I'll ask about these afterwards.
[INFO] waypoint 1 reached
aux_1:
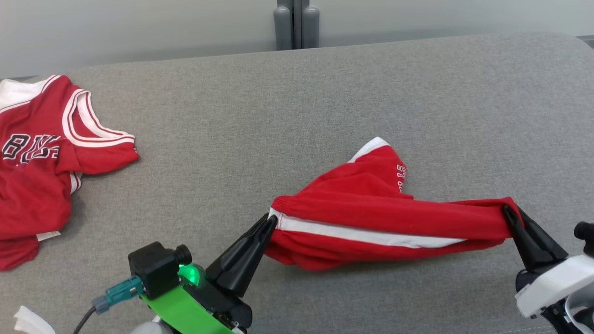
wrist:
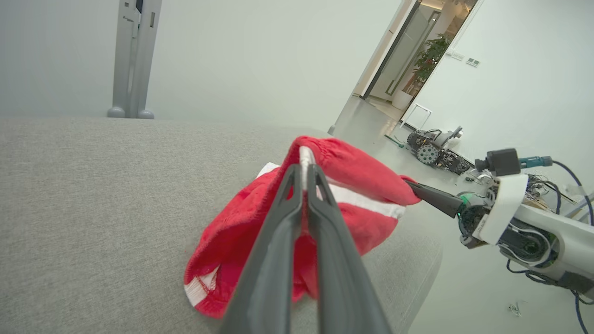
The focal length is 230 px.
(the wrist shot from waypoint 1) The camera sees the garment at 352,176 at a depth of 13.7 cm.
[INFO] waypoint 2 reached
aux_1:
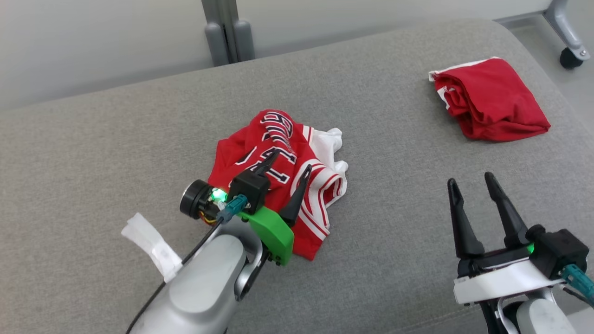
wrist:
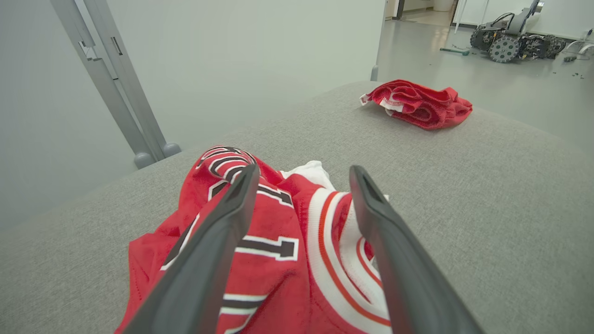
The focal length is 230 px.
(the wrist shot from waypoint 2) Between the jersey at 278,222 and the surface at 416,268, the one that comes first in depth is the surface at 416,268.
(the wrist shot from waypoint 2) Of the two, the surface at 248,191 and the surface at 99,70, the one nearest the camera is the surface at 248,191.
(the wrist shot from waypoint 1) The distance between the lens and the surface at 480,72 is 305.7 cm.
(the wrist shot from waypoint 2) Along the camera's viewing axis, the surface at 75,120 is 44.9 cm out.
